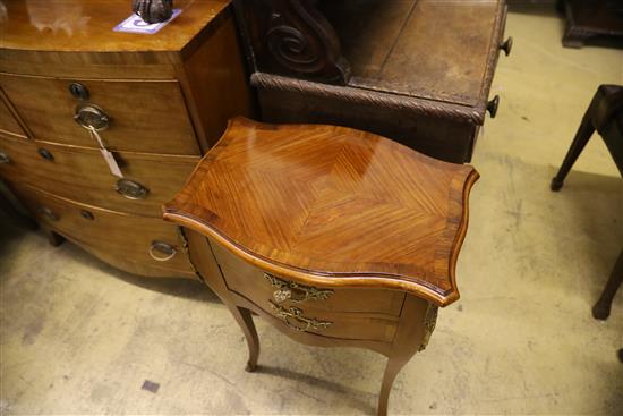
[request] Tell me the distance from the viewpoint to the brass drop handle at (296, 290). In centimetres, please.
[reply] 77.0 centimetres, roughly.
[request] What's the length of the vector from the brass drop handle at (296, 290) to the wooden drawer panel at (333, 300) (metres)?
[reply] Close to 0.065 metres.
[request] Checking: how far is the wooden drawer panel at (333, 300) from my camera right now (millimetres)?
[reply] It's 782 millimetres away.
